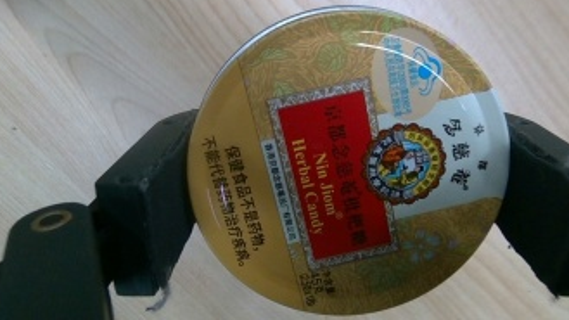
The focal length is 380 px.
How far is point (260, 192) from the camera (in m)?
0.068
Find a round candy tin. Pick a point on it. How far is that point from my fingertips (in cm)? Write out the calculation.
Where the fingertips would meet: at (340, 134), depth ≈ 11.2 cm
Round candy tin: at (350, 142), depth ≈ 6.7 cm
Ahead = object depth − fingertip depth = 6.7 − 11.2 = -4.5 cm
Right of the fingertips ≈ -0.2 cm
Down from the fingertips ≈ -0.1 cm
Distance = √(ahead² + right² + down²) = √((-4.5)² + (-0.2)² + (-0.1)²) = 4.5 cm
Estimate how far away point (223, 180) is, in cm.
6.8
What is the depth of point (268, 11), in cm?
18.0
